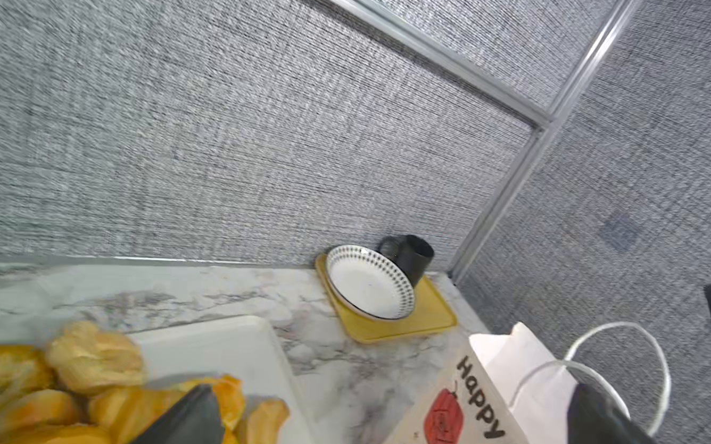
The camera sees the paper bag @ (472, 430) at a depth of 30.4 cm.
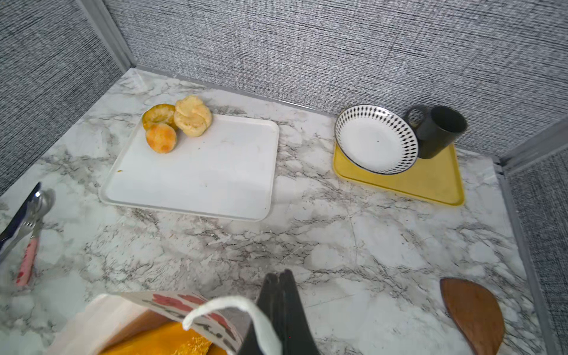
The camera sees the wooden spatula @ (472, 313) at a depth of 35.9 cm.
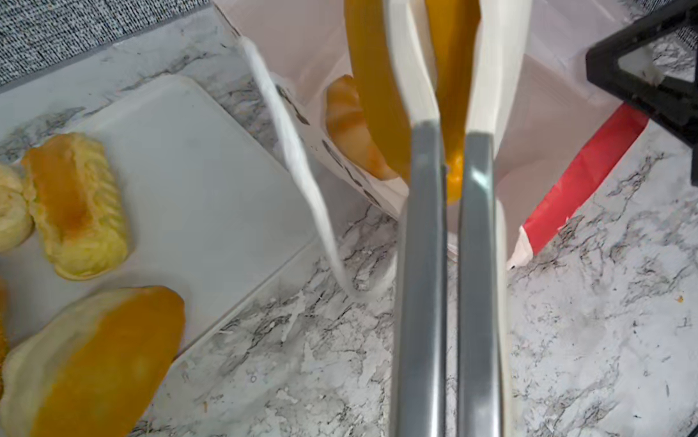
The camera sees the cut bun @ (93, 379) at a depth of 33.6 cm.
